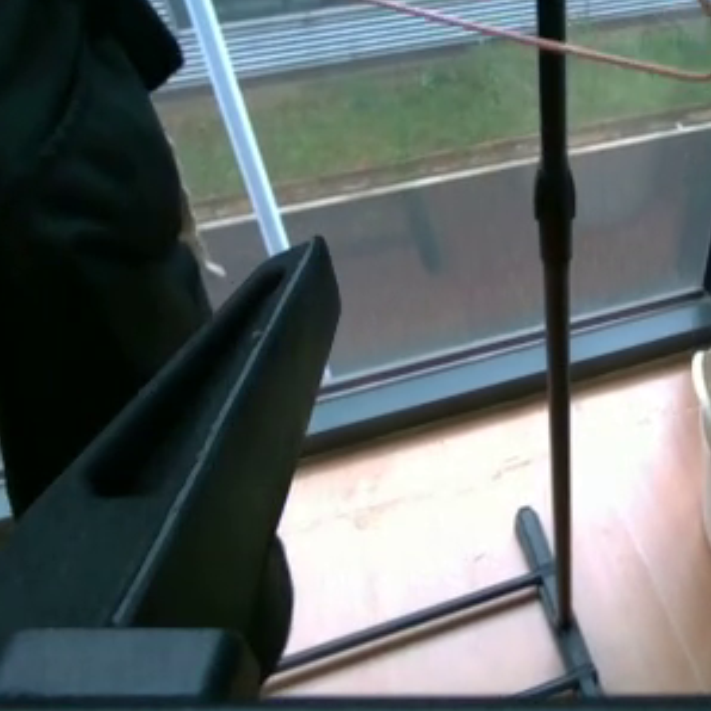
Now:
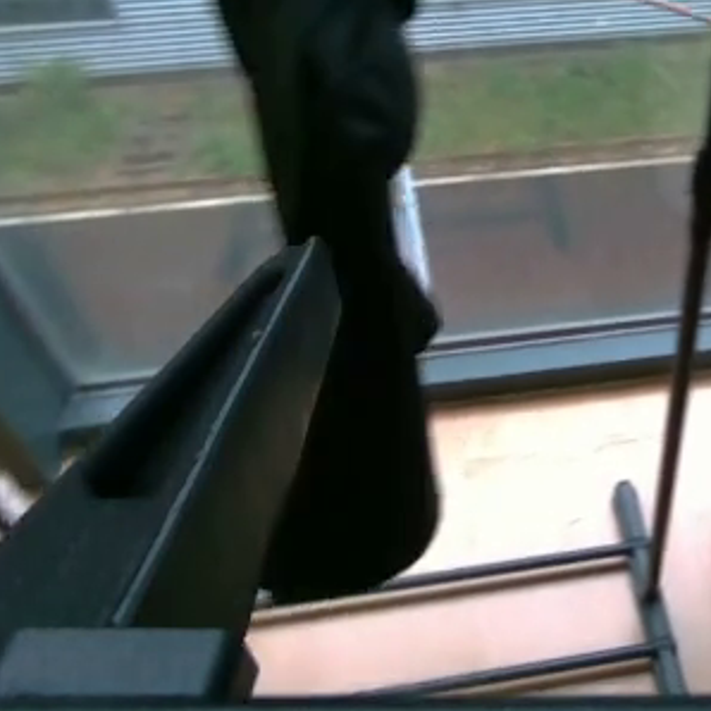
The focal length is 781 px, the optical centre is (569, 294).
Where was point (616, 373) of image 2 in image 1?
[505, 394]
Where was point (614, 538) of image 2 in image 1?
[521, 569]
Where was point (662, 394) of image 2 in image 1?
[547, 411]
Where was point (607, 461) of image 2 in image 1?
[506, 488]
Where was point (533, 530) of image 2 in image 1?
[436, 573]
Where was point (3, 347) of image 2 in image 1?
out of view
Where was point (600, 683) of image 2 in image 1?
out of view
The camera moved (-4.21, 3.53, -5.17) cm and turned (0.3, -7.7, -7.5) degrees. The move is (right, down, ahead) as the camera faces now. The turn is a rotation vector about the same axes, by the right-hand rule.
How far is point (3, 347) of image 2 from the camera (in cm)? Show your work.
Same point in image 1: out of view, so can't triangulate
Depth by eye ≈ 128.3 cm
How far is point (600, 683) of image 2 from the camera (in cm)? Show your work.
Same point in image 1: out of view, so can't triangulate
Depth by eye ≈ 114.0 cm
